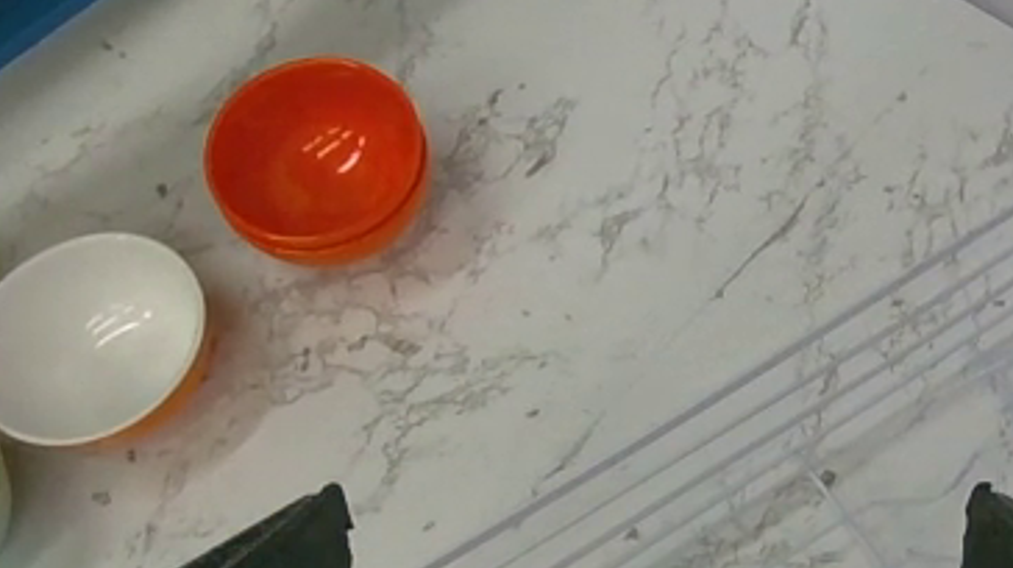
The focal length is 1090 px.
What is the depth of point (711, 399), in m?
0.567
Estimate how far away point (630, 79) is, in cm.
66.5
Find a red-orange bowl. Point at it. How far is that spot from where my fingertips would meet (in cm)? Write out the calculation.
Where the fingertips would meet: at (651, 525), depth ≈ 14.9 cm
Red-orange bowl: at (315, 146), depth ≈ 59.6 cm
Forward = object depth − fingertip depth = 59.6 − 14.9 = 44.7 cm
Right of the fingertips ≈ -19.0 cm
Down from the fingertips ≈ -14.5 cm
Straight-line distance = √(forward² + right² + down²) = √(44.7² + (-19.0)² + (-14.5)²) = 50.7 cm
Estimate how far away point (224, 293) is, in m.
0.603
